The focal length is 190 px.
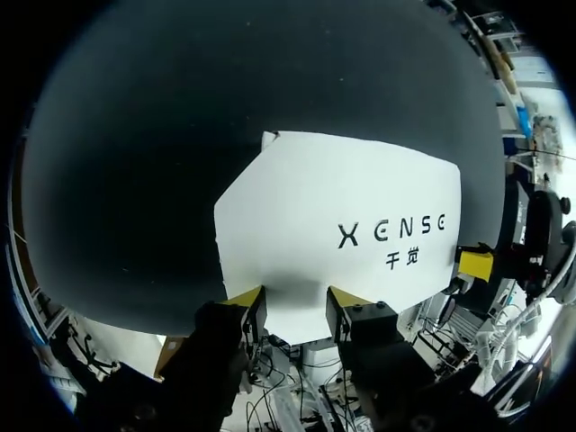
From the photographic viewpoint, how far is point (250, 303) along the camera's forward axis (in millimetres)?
93

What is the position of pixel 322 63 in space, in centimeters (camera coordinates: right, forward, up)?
(2.5, 12.8, 14.8)

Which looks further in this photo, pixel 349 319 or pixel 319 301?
pixel 319 301

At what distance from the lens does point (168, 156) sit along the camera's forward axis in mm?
116

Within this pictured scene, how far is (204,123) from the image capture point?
0.119 meters

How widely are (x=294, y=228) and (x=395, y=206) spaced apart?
77mm

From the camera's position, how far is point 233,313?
77 mm

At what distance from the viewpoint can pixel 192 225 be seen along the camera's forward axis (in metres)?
0.132

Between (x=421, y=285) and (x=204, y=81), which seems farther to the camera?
(x=421, y=285)

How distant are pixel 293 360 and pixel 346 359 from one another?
118.4 cm

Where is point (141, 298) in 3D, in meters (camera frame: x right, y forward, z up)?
(-0.152, 0.129, -0.075)

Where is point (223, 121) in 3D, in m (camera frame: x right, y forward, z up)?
(-0.055, 0.122, 0.077)

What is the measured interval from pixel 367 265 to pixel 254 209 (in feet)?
0.290

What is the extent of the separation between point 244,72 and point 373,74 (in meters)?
0.130

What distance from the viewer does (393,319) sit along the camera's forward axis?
64 mm

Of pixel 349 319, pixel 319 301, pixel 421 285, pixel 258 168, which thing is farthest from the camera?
pixel 421 285

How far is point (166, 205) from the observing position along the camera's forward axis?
124 millimetres

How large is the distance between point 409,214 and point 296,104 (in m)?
0.127

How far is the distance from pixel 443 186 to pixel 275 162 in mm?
155

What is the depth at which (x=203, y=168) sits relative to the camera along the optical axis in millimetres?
126

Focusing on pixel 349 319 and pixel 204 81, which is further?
pixel 204 81

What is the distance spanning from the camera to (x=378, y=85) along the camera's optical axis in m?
0.145

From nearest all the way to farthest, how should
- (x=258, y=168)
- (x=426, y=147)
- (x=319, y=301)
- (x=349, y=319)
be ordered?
(x=349, y=319), (x=258, y=168), (x=319, y=301), (x=426, y=147)
